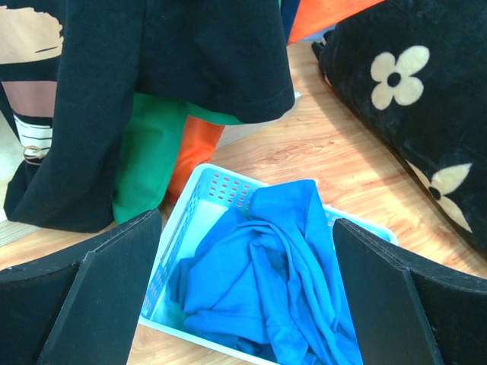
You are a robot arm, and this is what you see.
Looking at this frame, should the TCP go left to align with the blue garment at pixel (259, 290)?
No
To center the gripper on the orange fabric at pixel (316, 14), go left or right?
Right
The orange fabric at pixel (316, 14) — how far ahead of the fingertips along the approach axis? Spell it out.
Nine inches
